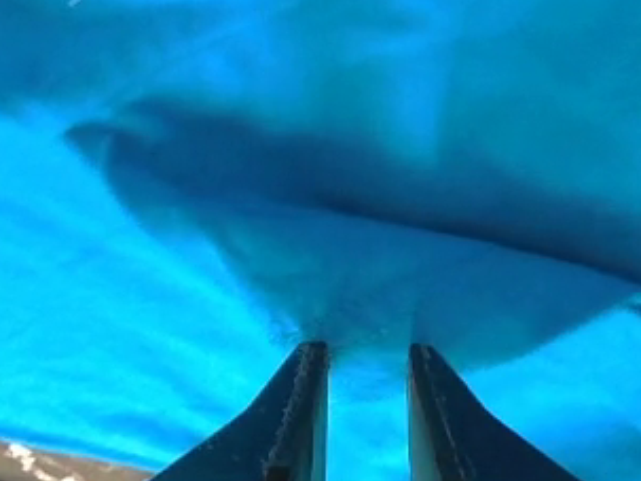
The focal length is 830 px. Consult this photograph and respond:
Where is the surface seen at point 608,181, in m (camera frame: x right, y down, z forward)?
(0.052, -0.011, 0.147)

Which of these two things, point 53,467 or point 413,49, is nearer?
point 413,49

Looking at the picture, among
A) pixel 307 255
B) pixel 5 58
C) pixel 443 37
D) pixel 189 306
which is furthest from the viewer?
pixel 189 306

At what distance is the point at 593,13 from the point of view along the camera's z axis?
4.81 inches

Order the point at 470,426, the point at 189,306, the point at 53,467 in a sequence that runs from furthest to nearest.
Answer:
1. the point at 53,467
2. the point at 189,306
3. the point at 470,426

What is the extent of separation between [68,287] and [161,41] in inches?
4.29

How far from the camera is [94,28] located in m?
0.15

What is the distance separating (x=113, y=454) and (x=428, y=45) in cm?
24.6

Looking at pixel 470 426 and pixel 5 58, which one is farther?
pixel 5 58

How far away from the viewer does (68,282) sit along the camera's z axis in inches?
9.24

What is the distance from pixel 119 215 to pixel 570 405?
12.0 cm

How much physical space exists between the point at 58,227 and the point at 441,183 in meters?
0.10

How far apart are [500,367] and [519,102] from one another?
2.99 inches

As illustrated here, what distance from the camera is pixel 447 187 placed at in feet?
0.52

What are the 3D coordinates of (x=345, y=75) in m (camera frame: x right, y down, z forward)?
(0.005, -0.029, 0.144)

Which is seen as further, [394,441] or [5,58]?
[394,441]

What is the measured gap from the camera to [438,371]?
0.13 meters

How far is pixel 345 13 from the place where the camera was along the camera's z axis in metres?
0.13

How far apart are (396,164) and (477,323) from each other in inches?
1.66

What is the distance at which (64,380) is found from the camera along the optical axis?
28.6 centimetres

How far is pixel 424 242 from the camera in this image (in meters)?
0.17

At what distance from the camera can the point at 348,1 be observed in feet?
0.43

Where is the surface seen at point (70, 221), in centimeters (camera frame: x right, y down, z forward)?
(-6.2, -0.5, 21.0)
